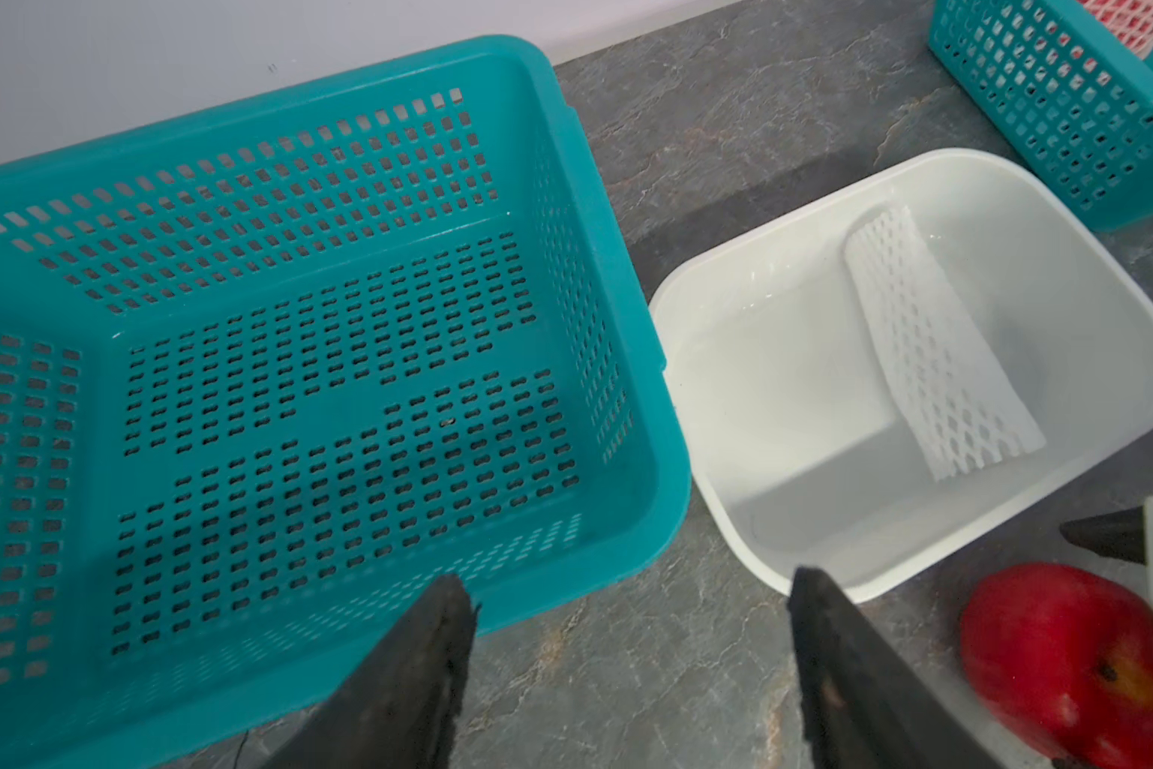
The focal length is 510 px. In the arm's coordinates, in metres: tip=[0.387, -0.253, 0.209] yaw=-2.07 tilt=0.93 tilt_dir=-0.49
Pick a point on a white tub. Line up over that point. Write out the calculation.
White tub: at (675, 309)
Going straight down, the gripper lands at: (625, 592)
Error right in the image ≈ 0.029 m
Error up in the image ≈ 0.134 m
Image right, in the arm's axes = (cos(yaw), sin(yaw)) = (cos(-2.07), sin(-2.07)) = (-0.479, -0.878)
Image up, in the arm's axes = (-sin(yaw), cos(yaw)) = (0.878, -0.479)
Move = error right × image right + error up × image up = 0.029 × (-0.479, -0.878) + 0.134 × (0.878, -0.479) = (0.104, -0.090) m
New position = tip + move = (0.387, -0.253) + (0.104, -0.090) = (0.491, -0.343) m
Distance to move = √(0.104² + (-0.090)²) = 0.138 m
Lined up already (within 0.02 m)? 0.138 ≥ 0.02, so no
